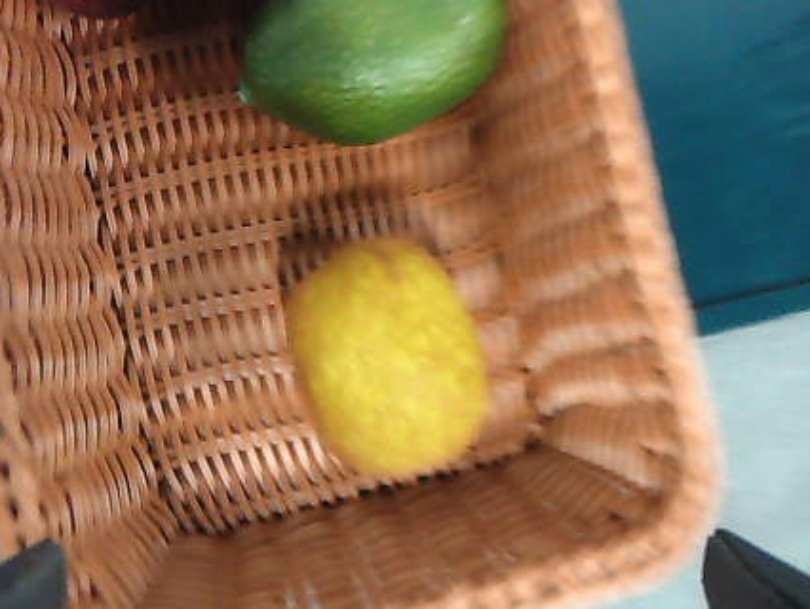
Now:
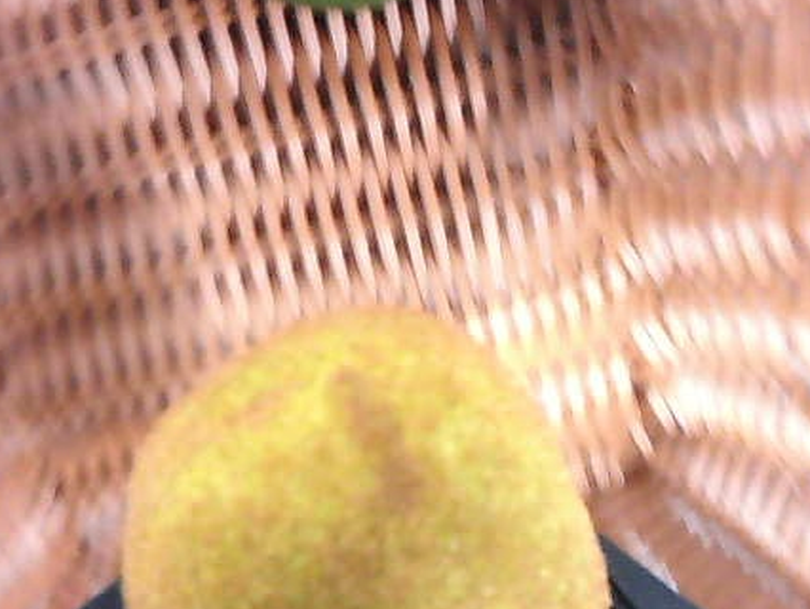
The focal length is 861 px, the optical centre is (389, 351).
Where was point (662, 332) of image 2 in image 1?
[540, 351]
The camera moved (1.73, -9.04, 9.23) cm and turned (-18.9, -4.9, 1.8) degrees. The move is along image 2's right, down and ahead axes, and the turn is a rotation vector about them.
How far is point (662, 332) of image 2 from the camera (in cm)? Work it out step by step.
Match in image 1: (540, 351)
Lens distortion: small
With the camera's turn undone = (540, 351) rotated by (18.9, 4.9, -1.8) degrees = (624, 47)
Shift in y = 47 − 332 = -285 px
Pixels from centre = 47 − 351 = -304 px
Depth = (focal length × move down − pixels from centre × move ahead) / shift = (861 × (-9.04) − (-304) × 9.23) / (-285) = (-7783.44 − (-2805.92)) / (-285) = -4977.52 / (-285) = 17.5 cm
